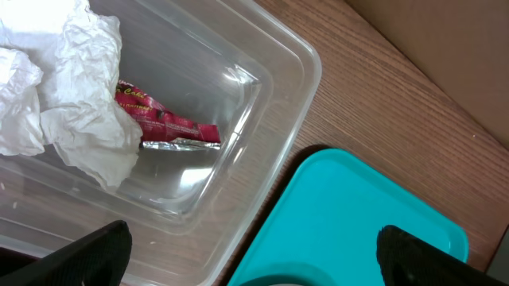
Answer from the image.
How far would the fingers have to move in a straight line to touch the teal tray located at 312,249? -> 24.5 centimetres
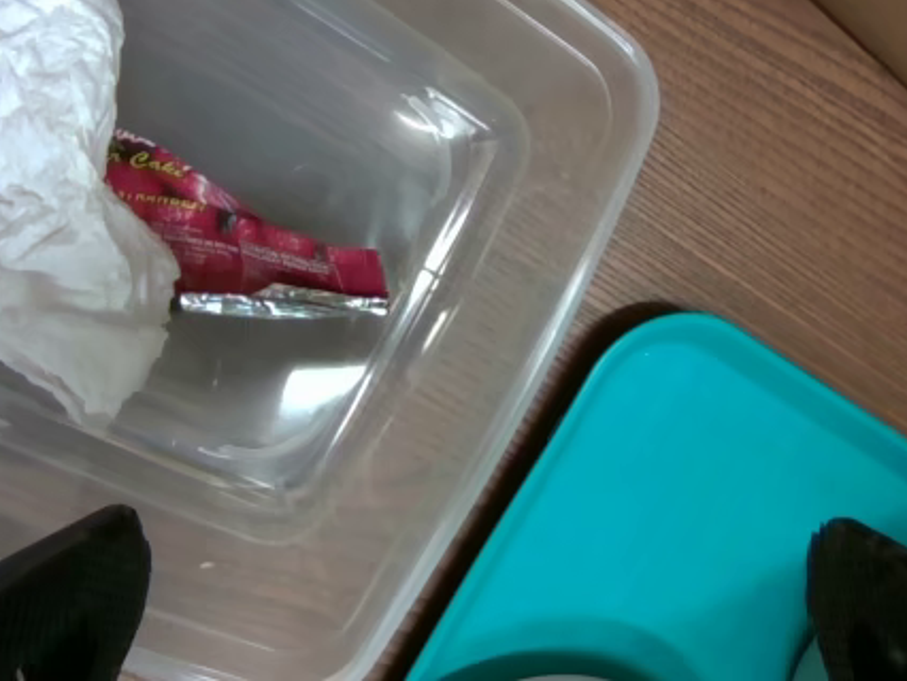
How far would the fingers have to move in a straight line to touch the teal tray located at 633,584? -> 24.5 centimetres
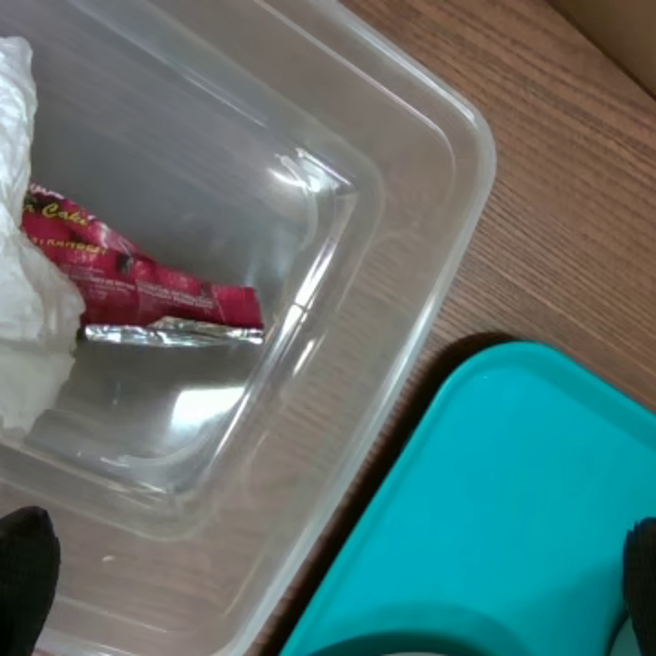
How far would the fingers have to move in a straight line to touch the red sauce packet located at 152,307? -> 14.7 centimetres
